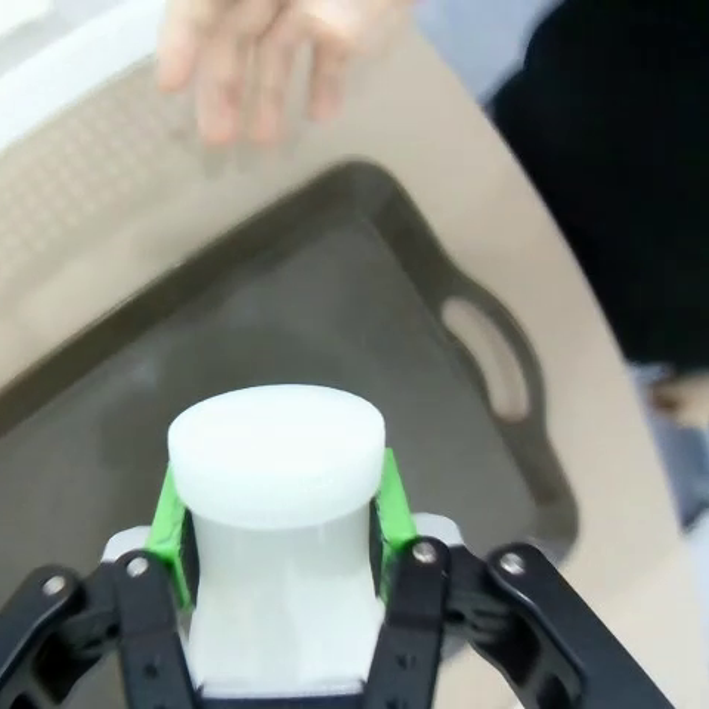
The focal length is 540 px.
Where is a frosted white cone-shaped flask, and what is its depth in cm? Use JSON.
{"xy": [276, 466], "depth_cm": 11.1}
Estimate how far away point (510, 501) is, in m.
0.31
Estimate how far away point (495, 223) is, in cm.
31.1
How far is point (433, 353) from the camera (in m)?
0.30
